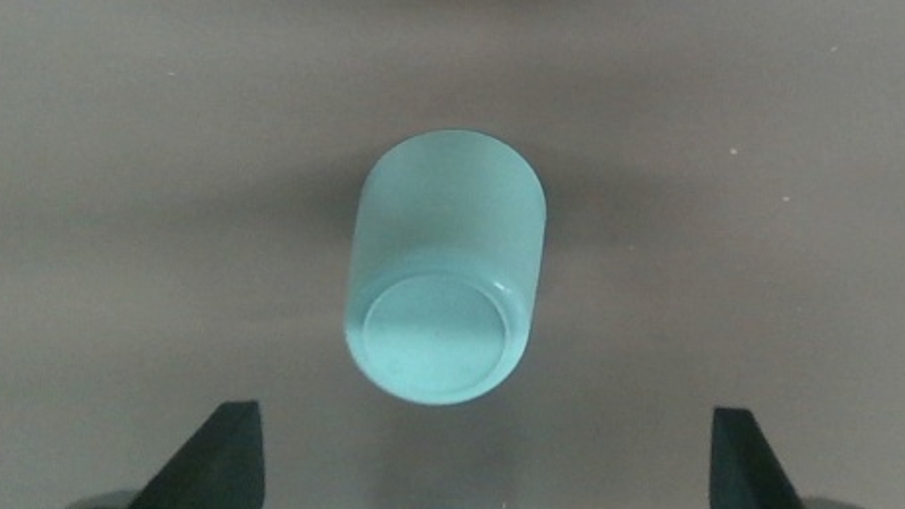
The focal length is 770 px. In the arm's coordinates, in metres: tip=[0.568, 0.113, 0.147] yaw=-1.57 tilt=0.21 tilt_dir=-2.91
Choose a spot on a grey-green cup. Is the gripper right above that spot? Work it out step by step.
Grey-green cup: at (442, 275)
Spot straight below the gripper: (495, 278)
Error right in the picture: about -0.016 m
Error up in the picture: about 0.002 m
Picture right, in the arm's axes = (cos(yaw), sin(yaw)) = (cos(-1.57), sin(-1.57)) = (0.001, -1.000)
Picture up, in the arm's axes = (-sin(yaw), cos(yaw)) = (1.000, 0.001)
Move = error right * picture right + error up * picture up = -0.016 * (0.001, -1.000) + 0.002 * (1.000, 0.001) = (0.002, 0.016) m
Goal = tip + move = (0.568, 0.113) + (0.002, 0.016) = (0.570, 0.129) m
Length of the move = sqrt(0.002^2 + 0.016^2) = 0.016 m
Lined up (within 0.02 m)? 0.016 < 0.02, so yes
